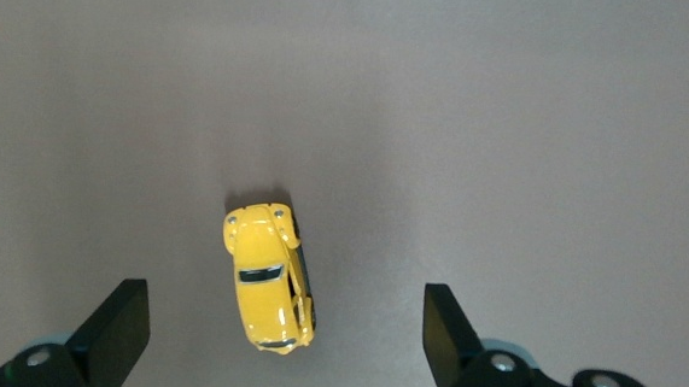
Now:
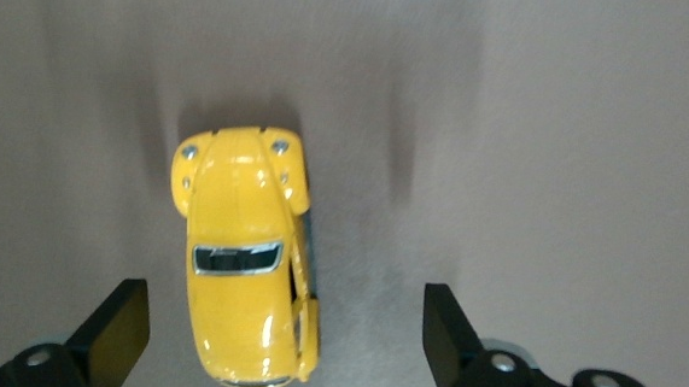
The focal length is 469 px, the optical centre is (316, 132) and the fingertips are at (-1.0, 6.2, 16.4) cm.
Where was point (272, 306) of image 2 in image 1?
[281, 299]
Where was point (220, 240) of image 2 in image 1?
[251, 265]
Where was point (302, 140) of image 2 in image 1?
[292, 208]
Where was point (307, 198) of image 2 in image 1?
[296, 239]
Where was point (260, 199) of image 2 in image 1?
[270, 242]
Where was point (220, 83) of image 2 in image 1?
[245, 181]
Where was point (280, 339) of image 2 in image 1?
[288, 318]
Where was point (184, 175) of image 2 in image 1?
[230, 232]
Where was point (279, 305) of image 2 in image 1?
[284, 298]
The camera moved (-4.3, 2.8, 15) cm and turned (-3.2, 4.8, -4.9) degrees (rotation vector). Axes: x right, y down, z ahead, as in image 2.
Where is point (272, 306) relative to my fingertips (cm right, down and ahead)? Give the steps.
Match in image 1: (281, 299)
Lens distortion: small
Corrected for the turn = (281, 299) rotated by (3.2, -4.8, 4.9) degrees = (229, 266)
Parallax in x = 229 - 272 = -43 px
Pixels from centre = 229 - 316 = -87 px
Depth = (focal length * move right - pixels from centre * move ahead) / parallax = (469 * (-4.3) - (-87) * 15) / (-43) = (-2016.7 - (-1305)) / (-43) = -711.7 / (-43) = 16.6 cm
Right of the camera = (x - centre x) * depth / focal length = (272 - 316) * 16.6 / 469 = -1.6 cm
Down from the camera = (y - centre y) * depth / focal length = (306 - 132) * 16.6 / 469 = 6.2 cm
Offset = (right, down, depth) - fingertips = (-1.6, 6.2, 16.6) - (-1.0, 6.2, 16.4) = (-0.6, 0.0, 0.2) cm
Would the fingertips close on that exact spot? yes
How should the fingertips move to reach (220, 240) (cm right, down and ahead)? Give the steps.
Match in image 1: (251, 265)
Lens distortion: small, but the parallax is too slight for a reliable depth
Estimated depth ~ 15.3 cm
Right of the camera = (x - centre x) * depth / focal length = (220 - 316) * 15.3 / 469 = -3.1 cm
Down from the camera = (y - centre y) * depth / focal length = (240 - 132) * 15.3 / 469 = 3.5 cm
Offset = (right, down, depth) - fingertips = (-3.1, 3.5, 15.3) - (-1.0, 6.2, 16.4) = (-2.1, -2.7, -1.1) cm
Would the fingertips close on that exact spot? no
